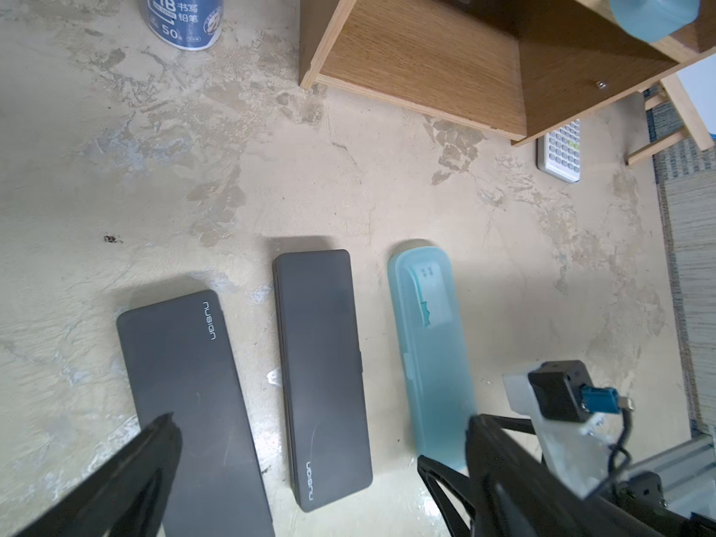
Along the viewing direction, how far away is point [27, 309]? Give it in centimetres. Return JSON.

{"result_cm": 18.5}

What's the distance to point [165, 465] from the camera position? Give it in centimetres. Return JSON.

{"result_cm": 7.9}

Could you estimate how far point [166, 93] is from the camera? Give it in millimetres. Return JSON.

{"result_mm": 237}

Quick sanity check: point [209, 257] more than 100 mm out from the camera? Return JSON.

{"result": true}

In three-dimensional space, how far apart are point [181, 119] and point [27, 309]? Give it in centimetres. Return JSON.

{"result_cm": 17.5}

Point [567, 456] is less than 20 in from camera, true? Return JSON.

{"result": true}

